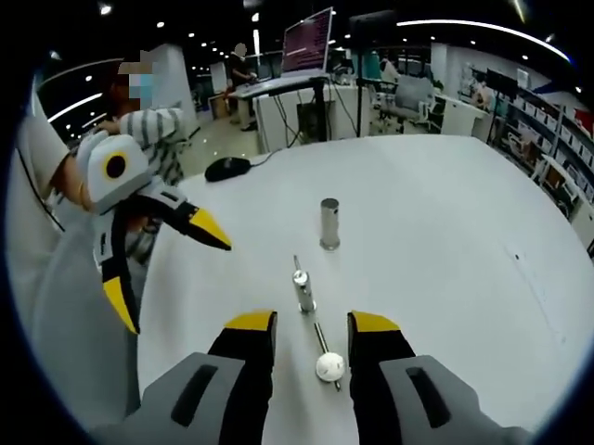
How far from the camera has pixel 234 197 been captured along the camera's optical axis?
344mm

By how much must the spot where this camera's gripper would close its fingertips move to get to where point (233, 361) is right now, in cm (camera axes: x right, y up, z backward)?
(-3.2, 1.0, 6.6)

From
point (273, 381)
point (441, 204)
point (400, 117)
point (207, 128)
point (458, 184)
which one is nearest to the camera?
point (273, 381)

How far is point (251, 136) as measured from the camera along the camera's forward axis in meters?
2.838

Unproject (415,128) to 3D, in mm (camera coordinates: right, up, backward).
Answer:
(1958, 1770, -2809)

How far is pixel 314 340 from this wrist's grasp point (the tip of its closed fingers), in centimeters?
6.4

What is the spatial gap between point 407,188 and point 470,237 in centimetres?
14.7

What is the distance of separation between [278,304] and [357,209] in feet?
0.599

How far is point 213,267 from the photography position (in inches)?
9.36

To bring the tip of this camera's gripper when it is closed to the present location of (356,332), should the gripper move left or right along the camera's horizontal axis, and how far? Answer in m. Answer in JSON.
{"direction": "right", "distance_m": 0.018}

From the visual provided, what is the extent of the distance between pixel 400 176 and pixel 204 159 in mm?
2775

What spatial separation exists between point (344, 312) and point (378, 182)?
251mm

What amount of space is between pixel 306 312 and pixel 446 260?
0.192 meters

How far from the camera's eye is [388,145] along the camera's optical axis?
46.5cm

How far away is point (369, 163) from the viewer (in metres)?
0.393

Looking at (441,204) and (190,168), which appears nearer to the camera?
(441,204)

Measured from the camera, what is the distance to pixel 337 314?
0.185 m

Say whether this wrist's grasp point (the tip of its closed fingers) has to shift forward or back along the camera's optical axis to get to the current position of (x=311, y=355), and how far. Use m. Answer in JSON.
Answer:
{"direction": "forward", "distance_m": 0.031}

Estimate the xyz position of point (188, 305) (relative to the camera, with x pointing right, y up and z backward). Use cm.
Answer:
(-14.5, -9.7, -19.8)

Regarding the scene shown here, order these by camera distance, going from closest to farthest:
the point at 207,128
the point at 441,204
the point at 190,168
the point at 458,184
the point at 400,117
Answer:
the point at 441,204
the point at 458,184
the point at 400,117
the point at 190,168
the point at 207,128

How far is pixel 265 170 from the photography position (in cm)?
40.6

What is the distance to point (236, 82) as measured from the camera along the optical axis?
2.530m

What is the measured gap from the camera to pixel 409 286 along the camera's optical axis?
0.195 metres

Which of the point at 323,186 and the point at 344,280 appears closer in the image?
the point at 344,280

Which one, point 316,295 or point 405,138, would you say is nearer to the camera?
point 316,295

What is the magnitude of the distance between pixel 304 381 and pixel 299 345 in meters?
0.038

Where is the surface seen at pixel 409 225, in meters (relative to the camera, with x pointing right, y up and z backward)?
(0.152, 0.002, -0.260)
